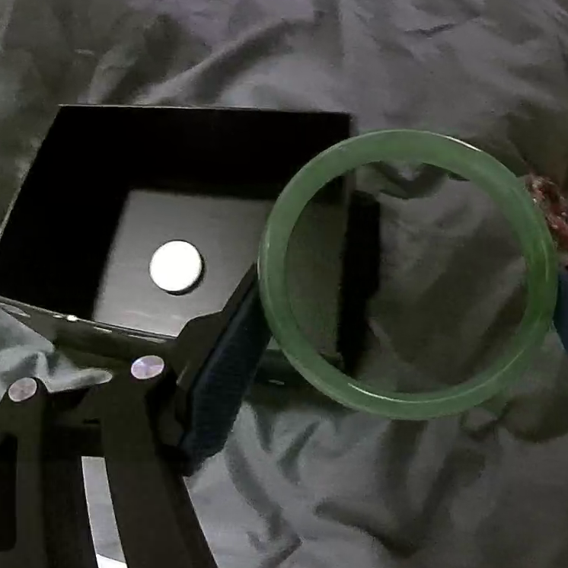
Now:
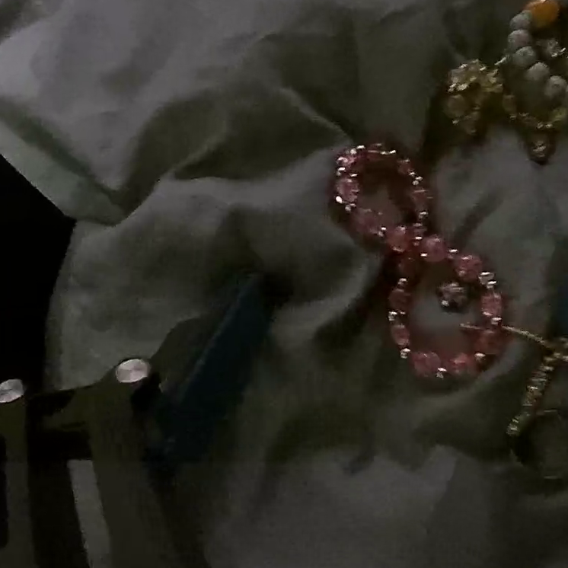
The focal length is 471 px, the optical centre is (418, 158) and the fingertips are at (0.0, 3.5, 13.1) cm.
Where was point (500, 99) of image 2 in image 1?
out of view
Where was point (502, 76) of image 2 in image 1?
out of view
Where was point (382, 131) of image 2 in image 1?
[549, 173]
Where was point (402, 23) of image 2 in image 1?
[561, 118]
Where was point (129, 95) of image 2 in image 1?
[411, 129]
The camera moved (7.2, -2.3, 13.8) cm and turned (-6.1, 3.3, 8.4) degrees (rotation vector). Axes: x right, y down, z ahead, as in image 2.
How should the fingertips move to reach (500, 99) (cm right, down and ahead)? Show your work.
In image 1: out of view, so can't triangulate
Depth ≈ 16.4 cm
Right of the camera = (x - centre x) * depth / focal length = (500 - 418) * 16.4 / 471 = 2.9 cm
Down from the camera = (y - centre y) * depth / focal length = (99 - 158) * 16.4 / 471 = -2.1 cm
Offset = (right, down, depth) - fingertips = (2.9, -2.1, 16.4) - (0.0, 3.5, 13.1) = (2.9, -5.6, 3.3) cm
If I closed now, would that point be between the fingertips? no
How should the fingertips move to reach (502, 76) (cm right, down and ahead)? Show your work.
In image 1: out of view, so can't triangulate
Depth ≈ 16.5 cm
Right of the camera = (x - centre x) * depth / focal length = (502 - 418) * 16.5 / 471 = 2.9 cm
Down from the camera = (y - centre y) * depth / focal length = (76 - 158) * 16.5 / 471 = -2.9 cm
Offset = (right, down, depth) - fingertips = (2.9, -2.9, 16.5) - (0.0, 3.5, 13.1) = (2.9, -6.4, 3.4) cm
If I closed now, would that point be between the fingertips? no
